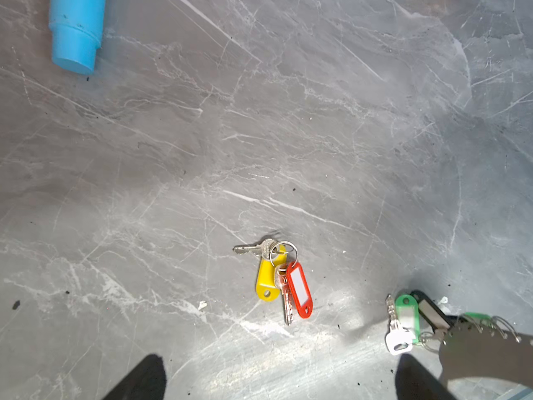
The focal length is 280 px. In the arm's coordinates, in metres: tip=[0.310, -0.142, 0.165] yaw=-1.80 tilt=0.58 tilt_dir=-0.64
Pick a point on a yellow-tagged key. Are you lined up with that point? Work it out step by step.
Yellow-tagged key: at (266, 290)
Where the gripper would land: (231, 285)
Offset right in the image: about 0.030 m
Offset up in the image: about -0.006 m
Image right, in the arm's axes = (cos(yaw), sin(yaw)) = (cos(-1.80), sin(-1.80)) = (-0.227, -0.974)
Image up, in the arm's axes = (-sin(yaw), cos(yaw)) = (0.974, -0.227)
Move = offset right * image right + offset up * image up = 0.030 * (-0.227, -0.974) + (-0.006) * (0.974, -0.227) = (-0.013, -0.028) m
Goal = tip + move = (0.310, -0.142) + (-0.013, -0.028) = (0.297, -0.170) m
Length of the move = sqrt((-0.013)^2 + (-0.028)^2) = 0.031 m
Lined up (within 0.02 m)? 0.031 >= 0.02, so no
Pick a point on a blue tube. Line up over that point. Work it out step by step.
Blue tube: at (71, 40)
Where the gripper would land: (231, 285)
Offset right in the image: about -0.113 m
Offset up in the image: about 0.166 m
Image right, in the arm's axes = (cos(yaw), sin(yaw)) = (cos(-1.80), sin(-1.80)) = (-0.227, -0.974)
Image up, in the arm's axes = (-sin(yaw), cos(yaw)) = (0.974, -0.227)
Move = offset right * image right + offset up * image up = -0.113 * (-0.227, -0.974) + 0.166 * (0.974, -0.227) = (0.187, 0.072) m
Goal = tip + move = (0.310, -0.142) + (0.187, 0.072) = (0.497, -0.070) m
Length of the move = sqrt(0.187^2 + 0.072^2) = 0.200 m
Lined up to begin with (within 0.02 m)? 0.200 >= 0.02, so no
